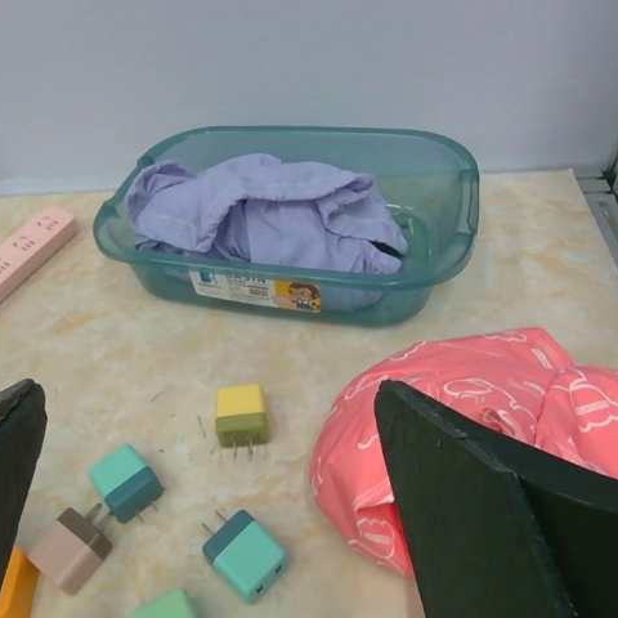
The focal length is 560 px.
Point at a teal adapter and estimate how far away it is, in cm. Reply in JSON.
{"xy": [245, 552], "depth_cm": 36.8}
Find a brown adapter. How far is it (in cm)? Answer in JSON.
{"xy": [70, 550], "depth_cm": 38.9}
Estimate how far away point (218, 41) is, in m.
0.637
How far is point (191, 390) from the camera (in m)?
0.504
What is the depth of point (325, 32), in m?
0.611
